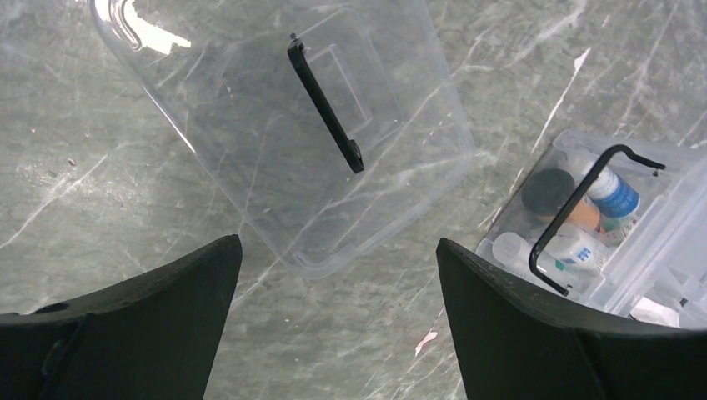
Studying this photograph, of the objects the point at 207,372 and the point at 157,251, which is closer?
the point at 207,372

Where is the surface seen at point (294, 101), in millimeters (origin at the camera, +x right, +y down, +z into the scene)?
(-38, -66, 235)

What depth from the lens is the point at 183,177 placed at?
0.226 metres

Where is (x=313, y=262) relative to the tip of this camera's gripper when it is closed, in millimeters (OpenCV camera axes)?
(-24, 29, 133)

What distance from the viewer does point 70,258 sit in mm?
219

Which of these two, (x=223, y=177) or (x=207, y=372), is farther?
(x=223, y=177)

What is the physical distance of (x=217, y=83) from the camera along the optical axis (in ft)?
0.705

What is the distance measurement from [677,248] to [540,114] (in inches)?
5.70

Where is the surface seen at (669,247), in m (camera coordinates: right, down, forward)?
(0.199, 0.028, 0.223)

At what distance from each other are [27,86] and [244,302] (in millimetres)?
184

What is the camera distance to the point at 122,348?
2.90 inches

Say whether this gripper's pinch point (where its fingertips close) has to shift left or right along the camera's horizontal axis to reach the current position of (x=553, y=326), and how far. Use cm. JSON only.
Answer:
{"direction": "right", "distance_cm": 4.2}

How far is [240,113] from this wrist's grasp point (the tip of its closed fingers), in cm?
12.4

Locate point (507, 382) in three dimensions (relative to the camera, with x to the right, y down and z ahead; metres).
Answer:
(0.036, 0.042, 0.083)

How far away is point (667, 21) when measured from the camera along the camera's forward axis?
331 mm

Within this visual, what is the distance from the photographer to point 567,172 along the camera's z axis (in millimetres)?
308

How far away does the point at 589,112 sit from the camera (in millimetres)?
336

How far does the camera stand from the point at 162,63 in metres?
0.202

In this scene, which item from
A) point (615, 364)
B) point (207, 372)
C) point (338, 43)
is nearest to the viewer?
point (615, 364)

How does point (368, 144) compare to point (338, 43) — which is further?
point (368, 144)

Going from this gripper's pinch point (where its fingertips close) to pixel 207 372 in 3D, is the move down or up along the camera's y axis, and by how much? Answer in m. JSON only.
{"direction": "down", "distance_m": 0.038}

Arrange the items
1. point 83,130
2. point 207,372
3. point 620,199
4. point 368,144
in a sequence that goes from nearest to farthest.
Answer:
point 207,372, point 83,130, point 368,144, point 620,199

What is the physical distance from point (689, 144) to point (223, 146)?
0.507 meters

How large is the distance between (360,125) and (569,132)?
200 millimetres

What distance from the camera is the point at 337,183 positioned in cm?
26.7

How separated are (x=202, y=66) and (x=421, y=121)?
155 mm

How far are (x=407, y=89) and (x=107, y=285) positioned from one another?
24.3 cm
